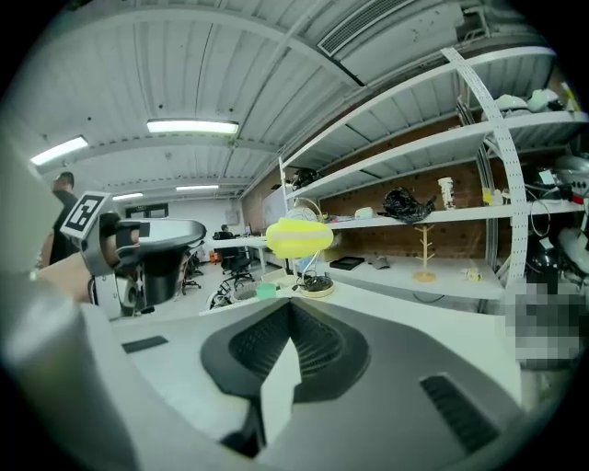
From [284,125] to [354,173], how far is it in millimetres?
2005

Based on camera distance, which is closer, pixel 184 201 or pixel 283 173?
pixel 283 173

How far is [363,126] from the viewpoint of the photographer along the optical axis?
1014mm

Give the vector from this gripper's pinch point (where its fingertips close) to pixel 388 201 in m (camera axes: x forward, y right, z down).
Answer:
(0.704, 0.646, -0.257)

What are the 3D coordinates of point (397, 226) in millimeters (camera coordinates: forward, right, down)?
(1296, 1122, -52)

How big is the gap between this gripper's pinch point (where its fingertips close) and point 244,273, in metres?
3.26

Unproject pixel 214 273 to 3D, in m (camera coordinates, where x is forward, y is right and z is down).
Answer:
(3.706, -2.307, 1.245)

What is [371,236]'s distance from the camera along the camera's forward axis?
155.8cm

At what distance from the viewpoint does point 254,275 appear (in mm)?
3269

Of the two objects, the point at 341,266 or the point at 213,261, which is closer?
the point at 341,266

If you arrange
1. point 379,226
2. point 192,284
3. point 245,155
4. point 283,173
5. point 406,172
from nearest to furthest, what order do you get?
point 406,172
point 379,226
point 283,173
point 192,284
point 245,155

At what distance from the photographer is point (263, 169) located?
148.47 inches

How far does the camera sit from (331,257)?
4.968 feet

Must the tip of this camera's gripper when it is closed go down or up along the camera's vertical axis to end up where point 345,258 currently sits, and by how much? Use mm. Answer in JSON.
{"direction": "down", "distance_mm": 243}

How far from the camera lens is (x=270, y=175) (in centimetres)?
351.0

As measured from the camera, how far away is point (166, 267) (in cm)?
13.2

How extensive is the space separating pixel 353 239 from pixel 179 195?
5.89 m

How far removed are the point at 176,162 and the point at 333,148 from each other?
138.98 inches

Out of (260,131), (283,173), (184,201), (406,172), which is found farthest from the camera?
(184,201)

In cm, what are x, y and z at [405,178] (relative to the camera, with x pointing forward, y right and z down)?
(112.3, 112.9, -53.9)

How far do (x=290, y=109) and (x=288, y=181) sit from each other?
137.1cm

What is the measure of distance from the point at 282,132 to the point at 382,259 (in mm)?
2807

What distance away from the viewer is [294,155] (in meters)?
1.53

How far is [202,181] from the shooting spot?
3765 mm

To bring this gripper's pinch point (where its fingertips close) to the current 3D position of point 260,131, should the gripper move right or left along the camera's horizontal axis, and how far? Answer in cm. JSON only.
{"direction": "left", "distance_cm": 60.9}

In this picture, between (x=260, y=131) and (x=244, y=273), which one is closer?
(x=260, y=131)

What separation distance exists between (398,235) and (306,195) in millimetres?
1218
